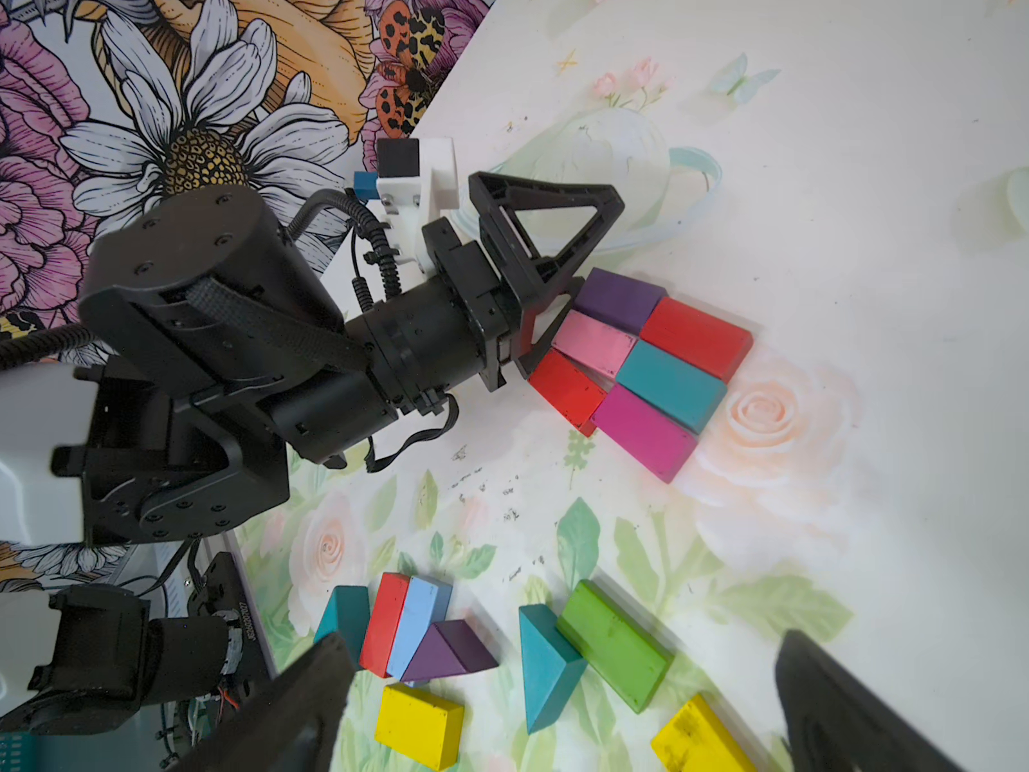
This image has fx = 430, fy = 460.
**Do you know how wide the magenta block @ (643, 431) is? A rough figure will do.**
It's about 3 cm across.

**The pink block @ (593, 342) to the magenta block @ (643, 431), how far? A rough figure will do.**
Straight line: 7 cm.

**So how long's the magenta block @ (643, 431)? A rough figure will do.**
Approximately 6 cm.

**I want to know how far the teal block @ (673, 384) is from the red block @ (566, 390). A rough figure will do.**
Around 7 cm.

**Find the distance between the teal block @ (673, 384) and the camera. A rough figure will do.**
26 cm, roughly.

